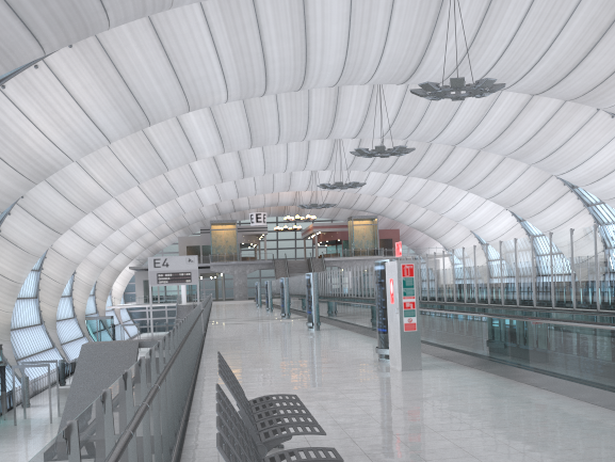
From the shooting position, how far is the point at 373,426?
958cm

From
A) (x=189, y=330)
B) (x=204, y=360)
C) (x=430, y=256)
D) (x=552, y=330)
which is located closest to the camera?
(x=552, y=330)

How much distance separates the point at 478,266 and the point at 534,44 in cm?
2680

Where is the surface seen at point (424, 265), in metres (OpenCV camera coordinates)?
(3.25, 0.94, 26.00)

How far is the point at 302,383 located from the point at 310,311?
16.5 m

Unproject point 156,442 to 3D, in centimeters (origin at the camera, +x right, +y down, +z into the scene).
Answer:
(-109, 152, 683)

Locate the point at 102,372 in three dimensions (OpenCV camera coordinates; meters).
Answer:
(-5.76, 4.01, 26.98)

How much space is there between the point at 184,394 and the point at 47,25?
18.1m

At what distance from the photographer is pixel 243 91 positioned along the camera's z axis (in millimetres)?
47249

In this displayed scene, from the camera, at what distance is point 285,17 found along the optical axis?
136 feet

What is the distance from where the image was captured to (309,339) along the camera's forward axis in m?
25.6

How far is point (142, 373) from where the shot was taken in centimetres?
591

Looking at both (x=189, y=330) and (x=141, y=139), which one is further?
(x=141, y=139)

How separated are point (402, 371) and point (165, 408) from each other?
26.1 ft

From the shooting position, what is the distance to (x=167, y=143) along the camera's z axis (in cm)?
6155

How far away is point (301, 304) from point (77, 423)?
44.7 m

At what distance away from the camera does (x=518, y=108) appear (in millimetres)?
62006

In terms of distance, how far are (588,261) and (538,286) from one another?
239cm

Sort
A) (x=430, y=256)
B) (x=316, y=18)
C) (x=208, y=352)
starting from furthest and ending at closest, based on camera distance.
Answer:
(x=316, y=18) → (x=430, y=256) → (x=208, y=352)

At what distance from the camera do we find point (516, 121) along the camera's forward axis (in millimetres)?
63224

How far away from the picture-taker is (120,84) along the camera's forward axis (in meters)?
42.6

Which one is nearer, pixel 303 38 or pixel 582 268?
pixel 582 268

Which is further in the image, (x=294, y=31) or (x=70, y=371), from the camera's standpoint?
(x=70, y=371)
